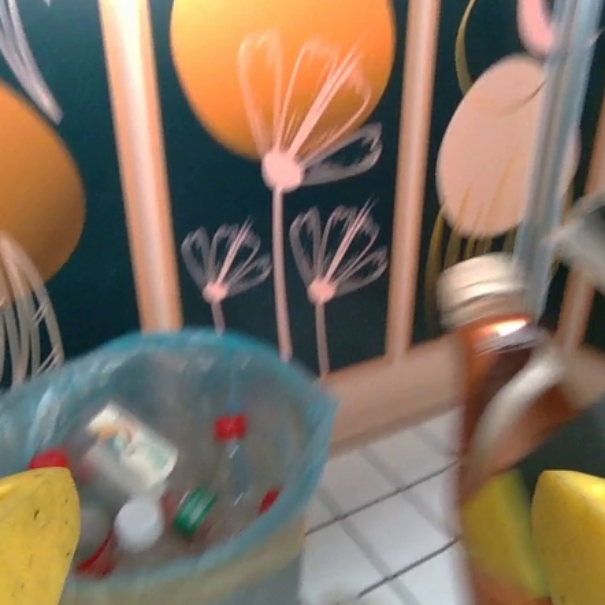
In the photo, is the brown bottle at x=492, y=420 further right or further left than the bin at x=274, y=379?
Right
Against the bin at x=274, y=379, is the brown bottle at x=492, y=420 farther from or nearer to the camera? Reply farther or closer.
Closer
